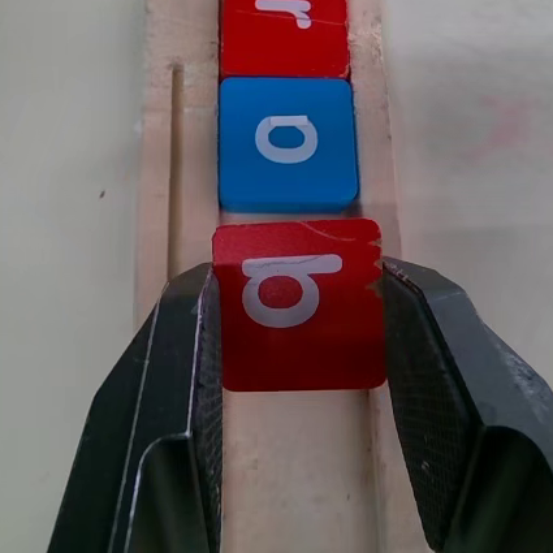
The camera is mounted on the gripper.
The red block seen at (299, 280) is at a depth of 97mm.
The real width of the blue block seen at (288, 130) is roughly 31mm.
